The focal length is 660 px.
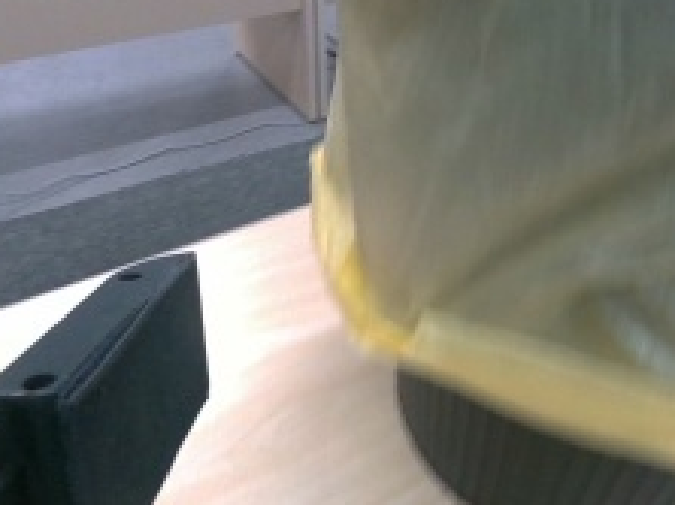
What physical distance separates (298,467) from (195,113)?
170.4 cm

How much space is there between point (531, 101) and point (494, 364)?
79 mm

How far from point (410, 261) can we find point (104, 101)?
1.956 meters

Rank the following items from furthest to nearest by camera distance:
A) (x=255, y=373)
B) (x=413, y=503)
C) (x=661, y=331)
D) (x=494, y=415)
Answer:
(x=255, y=373) > (x=413, y=503) > (x=494, y=415) > (x=661, y=331)

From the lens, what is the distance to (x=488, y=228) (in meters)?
0.181

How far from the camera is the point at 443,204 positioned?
0.187 metres

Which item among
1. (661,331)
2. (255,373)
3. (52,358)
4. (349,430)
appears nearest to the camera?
(52,358)

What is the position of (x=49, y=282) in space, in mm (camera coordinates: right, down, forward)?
(-570, 60, 1379)

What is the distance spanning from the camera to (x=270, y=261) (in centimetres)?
45.4

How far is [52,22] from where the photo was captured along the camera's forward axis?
143.5cm

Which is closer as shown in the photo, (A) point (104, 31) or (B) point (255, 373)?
(B) point (255, 373)

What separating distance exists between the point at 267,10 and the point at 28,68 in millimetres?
919

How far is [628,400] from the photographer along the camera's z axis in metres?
0.183

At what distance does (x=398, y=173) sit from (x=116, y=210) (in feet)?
4.820

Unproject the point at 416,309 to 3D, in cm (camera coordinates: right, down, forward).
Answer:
(2.5, 1.8, 20.7)

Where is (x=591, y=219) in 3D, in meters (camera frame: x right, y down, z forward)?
(0.068, -0.009, 0.168)

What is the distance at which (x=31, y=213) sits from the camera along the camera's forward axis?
156.4 centimetres

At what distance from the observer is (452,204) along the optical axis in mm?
185

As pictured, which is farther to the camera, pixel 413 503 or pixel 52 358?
pixel 413 503

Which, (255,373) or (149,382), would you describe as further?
(255,373)

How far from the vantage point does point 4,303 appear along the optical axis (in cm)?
133.7

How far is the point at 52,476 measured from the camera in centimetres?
6.8

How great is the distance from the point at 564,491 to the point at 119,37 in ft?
4.919
